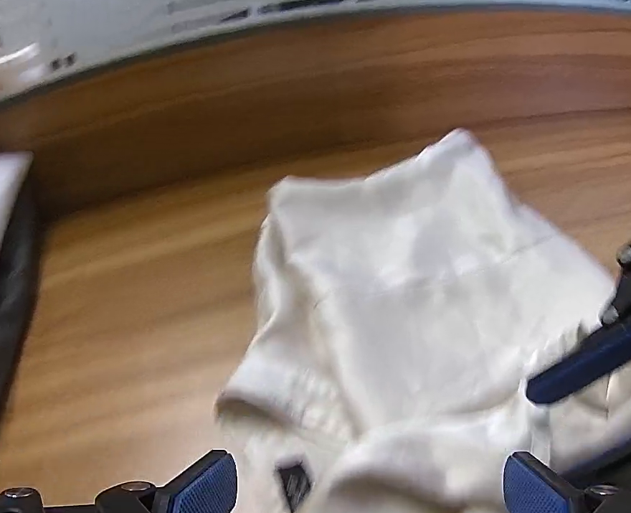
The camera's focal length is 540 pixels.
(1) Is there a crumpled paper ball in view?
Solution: no
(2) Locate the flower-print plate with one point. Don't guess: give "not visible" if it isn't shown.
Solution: not visible
